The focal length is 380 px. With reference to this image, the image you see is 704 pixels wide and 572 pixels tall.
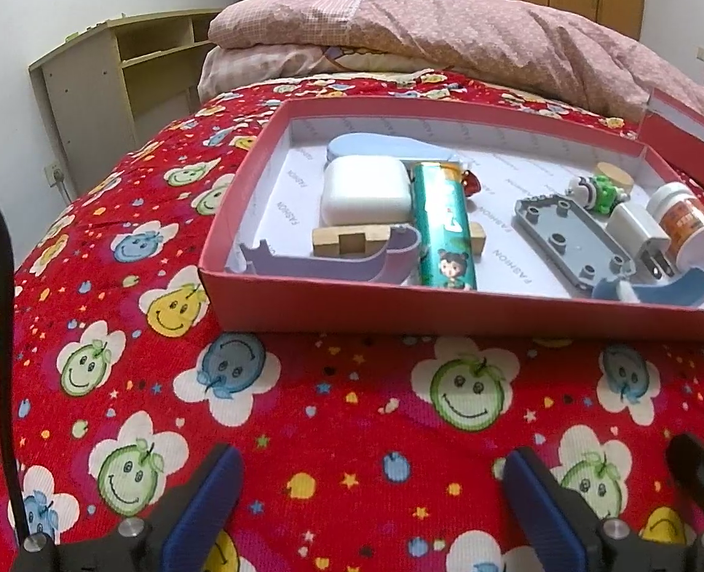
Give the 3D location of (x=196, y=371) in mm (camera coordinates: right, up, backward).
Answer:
(-59, -31, -132)

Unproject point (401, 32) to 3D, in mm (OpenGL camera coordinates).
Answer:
(83, 480, -587)

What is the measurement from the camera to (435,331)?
0.440 ft

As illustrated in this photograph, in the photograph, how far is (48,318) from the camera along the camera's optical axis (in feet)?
0.494

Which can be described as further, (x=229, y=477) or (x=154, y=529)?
(x=229, y=477)

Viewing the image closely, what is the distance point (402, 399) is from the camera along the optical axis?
0.397 feet

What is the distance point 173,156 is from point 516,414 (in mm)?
299

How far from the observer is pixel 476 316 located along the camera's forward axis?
123mm

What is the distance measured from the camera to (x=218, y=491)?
86 mm

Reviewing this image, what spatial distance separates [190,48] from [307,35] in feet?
4.164

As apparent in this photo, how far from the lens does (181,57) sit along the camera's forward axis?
1.418 m

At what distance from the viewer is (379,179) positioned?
0.172 m

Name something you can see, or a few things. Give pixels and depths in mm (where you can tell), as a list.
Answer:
- white jar (688, 222)
- white case (365, 189): 167 mm
- grey plate (568, 235): 174 mm
- green tube (444, 235): 145 mm
- red shallow box (448, 312): 122 mm

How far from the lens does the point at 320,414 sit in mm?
119

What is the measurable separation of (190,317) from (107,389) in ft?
0.156

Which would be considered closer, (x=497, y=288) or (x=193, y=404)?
(x=193, y=404)

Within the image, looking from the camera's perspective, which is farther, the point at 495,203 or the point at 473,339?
the point at 495,203
